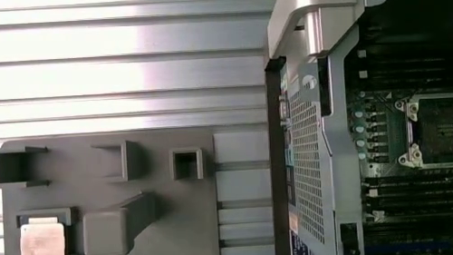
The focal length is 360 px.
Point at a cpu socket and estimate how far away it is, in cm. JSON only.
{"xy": [447, 126], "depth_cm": 36.0}
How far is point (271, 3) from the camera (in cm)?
38.3
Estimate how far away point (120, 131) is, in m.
0.377
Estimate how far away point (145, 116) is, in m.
0.377
